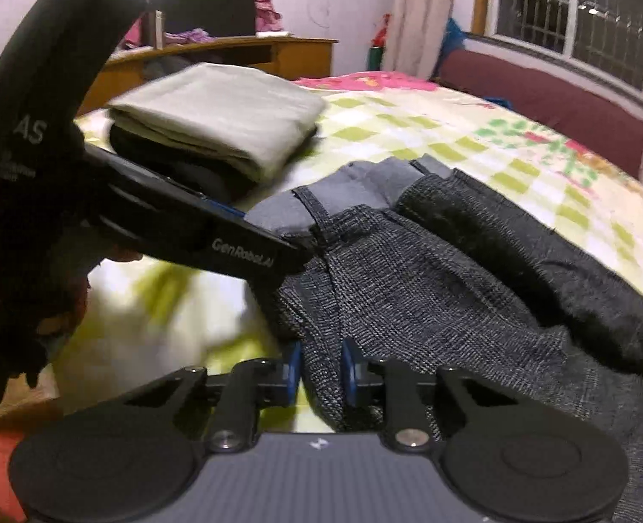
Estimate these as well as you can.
pixel (231,419) vs pixel (89,248) nearer = pixel (231,419)
dist pixel (417,328) to pixel (522,154) (cm) = 61.7
depth excess of pixel (514,99) over pixel (67,278) (cm) = 145.2
